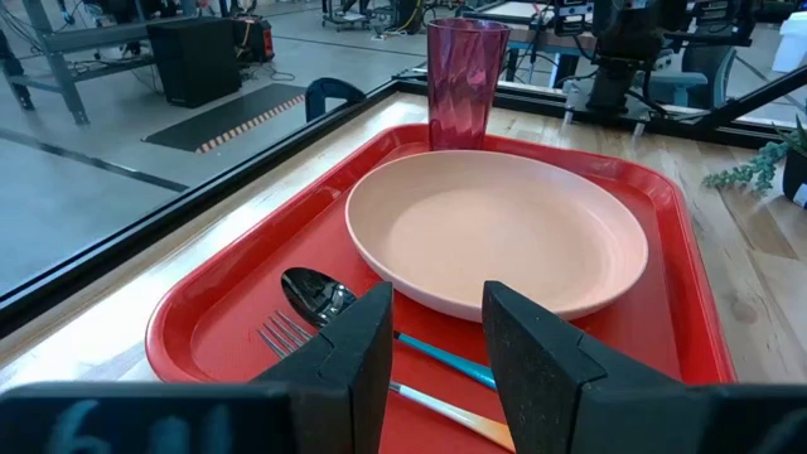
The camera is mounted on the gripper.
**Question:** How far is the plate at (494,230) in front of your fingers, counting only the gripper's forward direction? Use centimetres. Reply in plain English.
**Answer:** The fingertips would draw even with the plate at (494,230) after a forward move of 26.5 cm.

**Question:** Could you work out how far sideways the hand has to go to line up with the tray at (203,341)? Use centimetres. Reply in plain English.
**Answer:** The side-to-side move that centers the gripper on the tray at (203,341) is 14.6 cm to the left.

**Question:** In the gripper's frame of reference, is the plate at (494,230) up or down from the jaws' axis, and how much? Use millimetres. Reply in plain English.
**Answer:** The up/down offset of the plate at (494,230) from the tool axis, in gripper coordinates, is 75 mm down.

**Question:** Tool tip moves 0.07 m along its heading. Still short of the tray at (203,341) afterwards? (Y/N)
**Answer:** Y

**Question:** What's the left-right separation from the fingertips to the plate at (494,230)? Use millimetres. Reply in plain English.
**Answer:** The side-to-side move that centers the gripper on the plate at (494,230) is 72 mm to the right.

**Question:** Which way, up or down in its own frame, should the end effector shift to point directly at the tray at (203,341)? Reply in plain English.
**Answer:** In gripper coordinates, pointing straight at the tray at (203,341) requires the gripper to move down.

